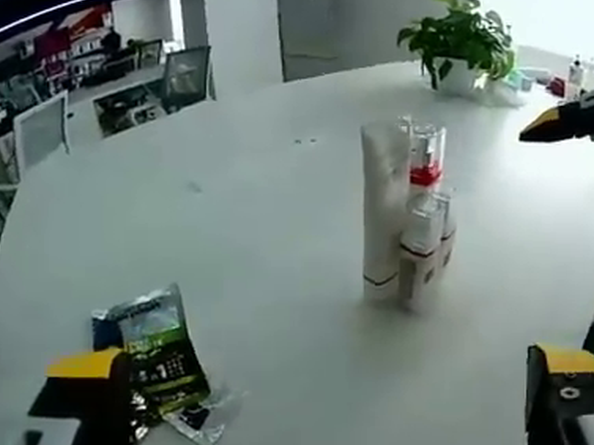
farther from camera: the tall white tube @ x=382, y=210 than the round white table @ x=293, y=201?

no

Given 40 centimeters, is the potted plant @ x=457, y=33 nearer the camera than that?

no

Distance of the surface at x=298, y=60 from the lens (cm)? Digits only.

348.3

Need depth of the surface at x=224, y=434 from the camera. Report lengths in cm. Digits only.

22.6

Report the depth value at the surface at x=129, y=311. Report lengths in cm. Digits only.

34.2

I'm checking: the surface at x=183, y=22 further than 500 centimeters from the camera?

no

